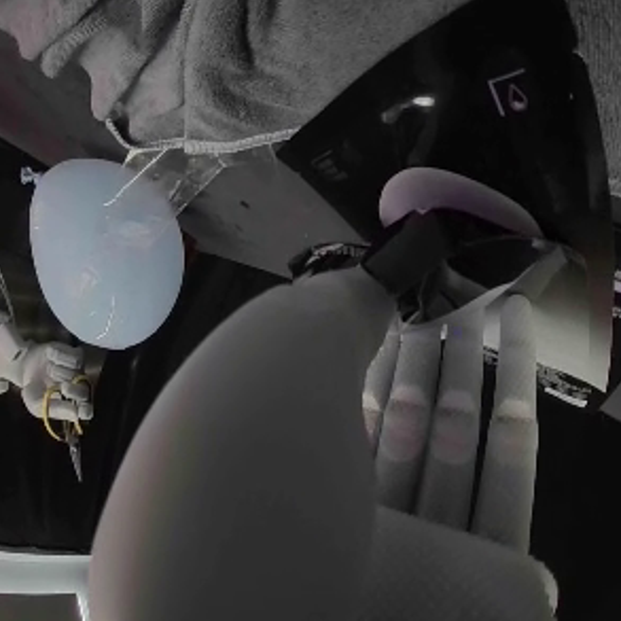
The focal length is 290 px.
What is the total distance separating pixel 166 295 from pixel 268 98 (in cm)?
26.7

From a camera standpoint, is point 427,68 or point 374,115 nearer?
point 427,68

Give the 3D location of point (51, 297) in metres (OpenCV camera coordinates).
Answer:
(-0.285, -0.021, 0.243)

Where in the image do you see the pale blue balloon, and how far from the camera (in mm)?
[107, 253], 242 mm

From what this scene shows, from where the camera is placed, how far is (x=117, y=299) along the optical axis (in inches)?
10.45

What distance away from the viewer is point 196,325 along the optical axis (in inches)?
44.58

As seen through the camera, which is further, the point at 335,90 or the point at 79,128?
the point at 79,128

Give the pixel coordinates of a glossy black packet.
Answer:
(522, 145)

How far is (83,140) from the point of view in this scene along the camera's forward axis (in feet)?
0.891

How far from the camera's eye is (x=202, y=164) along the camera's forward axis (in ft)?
0.644

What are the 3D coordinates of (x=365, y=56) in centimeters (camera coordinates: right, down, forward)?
(1.7, -6.4, 7.8)

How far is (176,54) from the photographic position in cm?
9.3

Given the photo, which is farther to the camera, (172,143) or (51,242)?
(51,242)

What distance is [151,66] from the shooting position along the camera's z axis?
0.112 meters

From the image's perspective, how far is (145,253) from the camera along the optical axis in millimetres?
269

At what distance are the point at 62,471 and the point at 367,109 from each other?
70.26 inches

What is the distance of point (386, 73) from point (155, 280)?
11.45 inches

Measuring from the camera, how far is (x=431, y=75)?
7.5cm

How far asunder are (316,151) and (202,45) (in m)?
0.058
